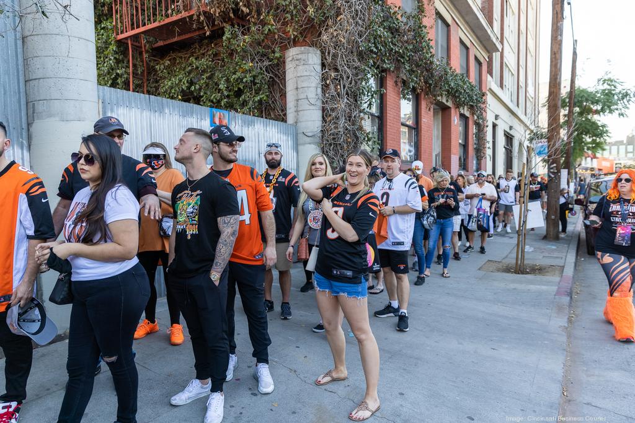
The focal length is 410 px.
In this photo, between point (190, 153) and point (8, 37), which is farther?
point (8, 37)

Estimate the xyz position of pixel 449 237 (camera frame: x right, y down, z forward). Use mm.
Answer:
(2411, 474, 7500)

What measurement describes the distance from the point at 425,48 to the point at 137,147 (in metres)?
8.90

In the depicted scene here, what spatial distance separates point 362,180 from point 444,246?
15.4 feet

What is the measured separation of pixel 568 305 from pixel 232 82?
7369 millimetres

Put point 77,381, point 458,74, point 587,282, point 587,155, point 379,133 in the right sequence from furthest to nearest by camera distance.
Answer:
1. point 587,155
2. point 458,74
3. point 379,133
4. point 587,282
5. point 77,381

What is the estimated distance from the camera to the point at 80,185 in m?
3.12

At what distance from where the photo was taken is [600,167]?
54.5m

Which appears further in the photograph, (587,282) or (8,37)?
(587,282)

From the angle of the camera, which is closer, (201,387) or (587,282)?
(201,387)

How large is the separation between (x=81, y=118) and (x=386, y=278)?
391cm

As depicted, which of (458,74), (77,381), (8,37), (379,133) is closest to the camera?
(77,381)

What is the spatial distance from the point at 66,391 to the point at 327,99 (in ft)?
23.3

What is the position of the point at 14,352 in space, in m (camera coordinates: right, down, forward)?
(-2.03, 0.94, 2.76)

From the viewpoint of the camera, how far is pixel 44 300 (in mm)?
4320

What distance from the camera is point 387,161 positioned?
5207mm

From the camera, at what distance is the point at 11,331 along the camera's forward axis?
272 centimetres

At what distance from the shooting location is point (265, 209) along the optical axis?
11.4ft

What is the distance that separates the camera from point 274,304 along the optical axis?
5.56 m

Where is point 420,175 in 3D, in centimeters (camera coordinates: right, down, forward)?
(188, -66, 756)

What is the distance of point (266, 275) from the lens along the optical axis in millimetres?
5070

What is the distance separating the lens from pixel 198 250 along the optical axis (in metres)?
2.78

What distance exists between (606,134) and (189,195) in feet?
86.5
